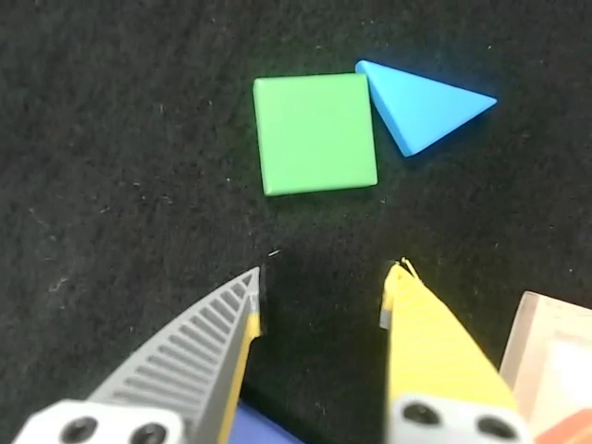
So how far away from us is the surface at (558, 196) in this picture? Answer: about 15.4 cm
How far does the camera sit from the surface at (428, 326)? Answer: about 10.4 cm
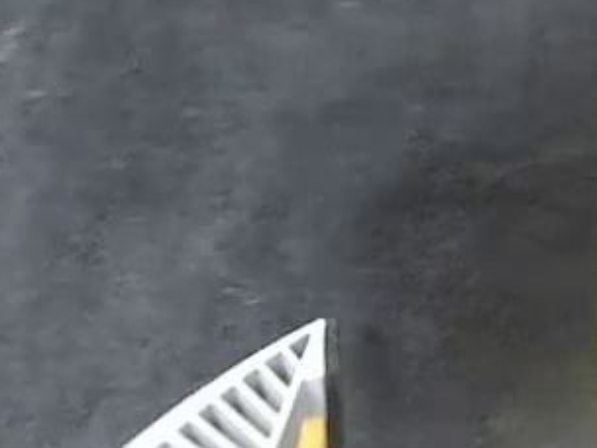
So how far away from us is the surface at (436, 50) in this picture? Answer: about 12.5 cm
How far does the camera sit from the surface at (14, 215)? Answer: about 13.8 cm
